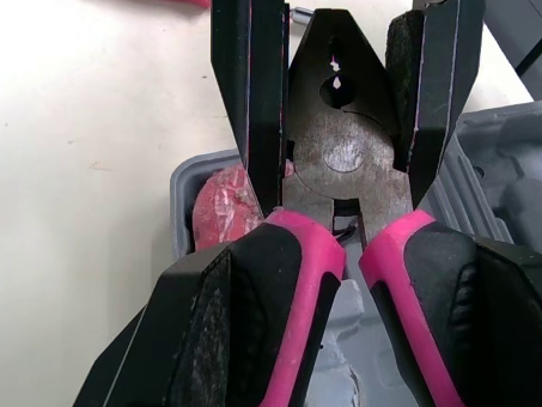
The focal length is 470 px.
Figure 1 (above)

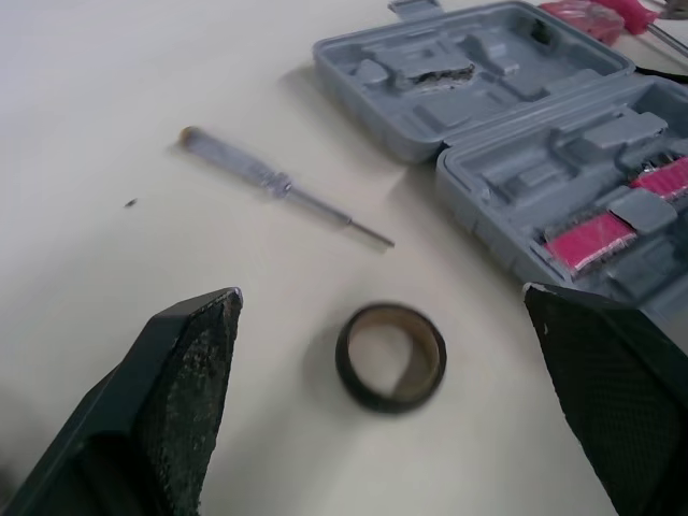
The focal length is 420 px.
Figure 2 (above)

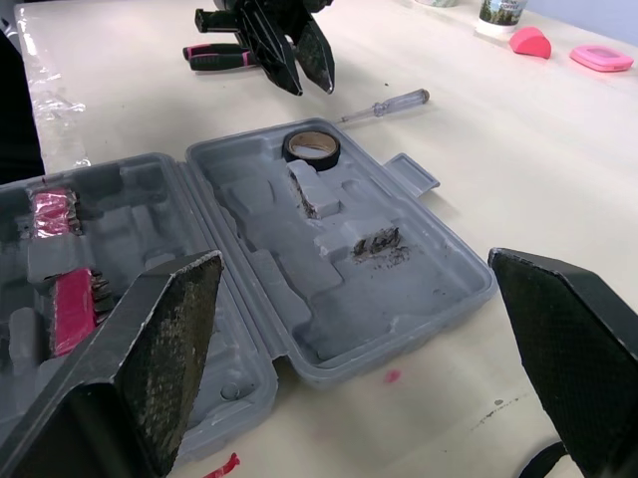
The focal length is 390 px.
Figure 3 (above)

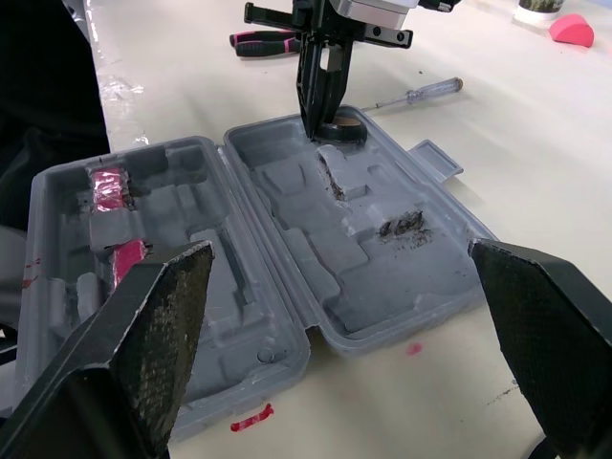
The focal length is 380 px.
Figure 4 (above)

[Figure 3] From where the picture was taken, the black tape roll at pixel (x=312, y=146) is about 29.3 centimeters away.
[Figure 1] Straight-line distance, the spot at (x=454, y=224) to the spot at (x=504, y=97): 9.2 centimeters.
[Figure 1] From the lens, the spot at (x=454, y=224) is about 18.7 centimeters away.
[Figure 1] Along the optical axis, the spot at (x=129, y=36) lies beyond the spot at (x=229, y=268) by 19.9 centimeters.
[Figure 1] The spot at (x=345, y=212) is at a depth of 9.5 centimeters.
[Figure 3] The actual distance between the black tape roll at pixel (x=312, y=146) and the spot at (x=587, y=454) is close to 25.6 centimeters.
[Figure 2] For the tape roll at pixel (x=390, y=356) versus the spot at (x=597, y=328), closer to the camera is the spot at (x=597, y=328).
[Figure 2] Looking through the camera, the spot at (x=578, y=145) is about 22.8 centimeters away.
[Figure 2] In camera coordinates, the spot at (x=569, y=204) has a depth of 20.0 centimeters.
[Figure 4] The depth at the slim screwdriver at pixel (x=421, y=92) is 35.8 centimeters.
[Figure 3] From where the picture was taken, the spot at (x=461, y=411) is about 16.9 centimeters away.
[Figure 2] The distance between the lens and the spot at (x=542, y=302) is 9.2 centimeters.
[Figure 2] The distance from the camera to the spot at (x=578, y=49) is 29.9 centimeters.
